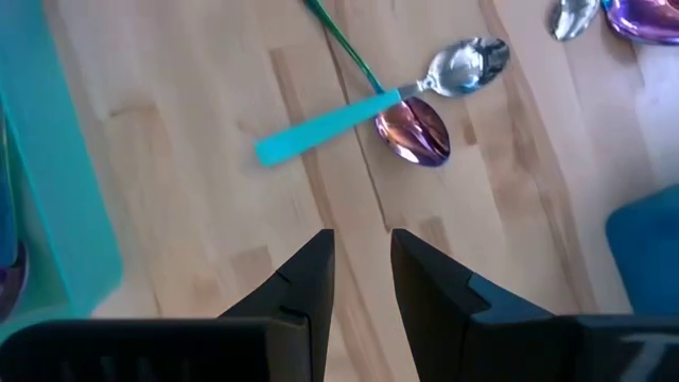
Along the gripper's pointing direction, how far is the fingertip plane from the teal handle near <305, 136>? 6.1 inches.
How much should the claw move across and up or down to aim at the purple spoon near <642, 19>? Right: 8.3 inches, up: 3.3 inches.
Forward gap along the approach axis between gripper tips and the purple spoon near <642, 19>? 7.3 inches.
How much should the hand move in the plane perpendicular to the gripper's axis to point right at the teal handle near <305, 136>? Left: 1.4 inches, up: 0.1 inches.
